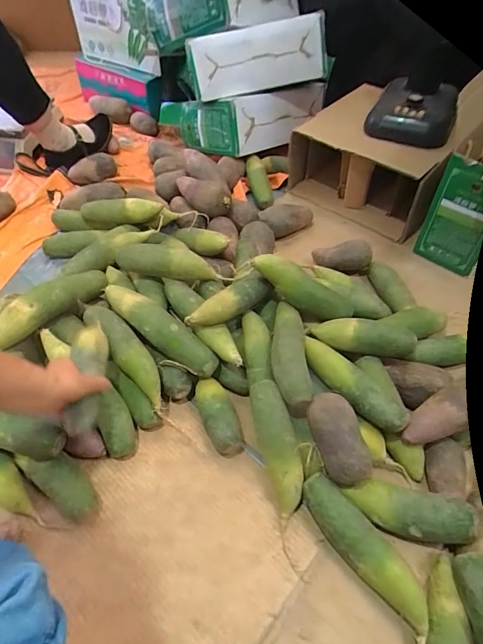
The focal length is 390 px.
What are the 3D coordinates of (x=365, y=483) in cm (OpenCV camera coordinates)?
(18.0, 23.5, 57.3)

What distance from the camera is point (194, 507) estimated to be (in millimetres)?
596

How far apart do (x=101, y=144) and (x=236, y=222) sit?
0.51 m

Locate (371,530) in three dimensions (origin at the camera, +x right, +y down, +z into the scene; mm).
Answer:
(176, 281, 531)

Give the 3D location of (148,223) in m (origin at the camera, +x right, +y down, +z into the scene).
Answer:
(-0.213, -0.224, 0.897)

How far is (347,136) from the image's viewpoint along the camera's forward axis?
0.96 m

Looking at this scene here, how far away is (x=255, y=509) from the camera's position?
59.3cm

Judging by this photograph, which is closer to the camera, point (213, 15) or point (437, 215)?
point (437, 215)

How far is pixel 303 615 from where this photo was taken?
513 millimetres

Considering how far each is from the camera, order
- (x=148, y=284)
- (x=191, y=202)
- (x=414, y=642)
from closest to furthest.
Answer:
(x=414, y=642) < (x=148, y=284) < (x=191, y=202)

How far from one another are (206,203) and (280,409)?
1.757 ft

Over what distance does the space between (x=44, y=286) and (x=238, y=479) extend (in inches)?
17.99

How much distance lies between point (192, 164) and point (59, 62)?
1.09m

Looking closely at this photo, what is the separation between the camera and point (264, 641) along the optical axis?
0.50 m

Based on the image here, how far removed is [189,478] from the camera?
0.62m

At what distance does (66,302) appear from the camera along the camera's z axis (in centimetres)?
67.6

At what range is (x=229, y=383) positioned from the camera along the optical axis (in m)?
0.69

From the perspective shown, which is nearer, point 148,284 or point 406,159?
point 148,284

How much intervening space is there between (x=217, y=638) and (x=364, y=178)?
0.97 metres

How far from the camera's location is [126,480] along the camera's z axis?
2.043 feet

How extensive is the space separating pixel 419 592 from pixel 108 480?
456 mm

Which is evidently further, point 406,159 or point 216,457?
point 406,159

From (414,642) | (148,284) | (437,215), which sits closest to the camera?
(414,642)
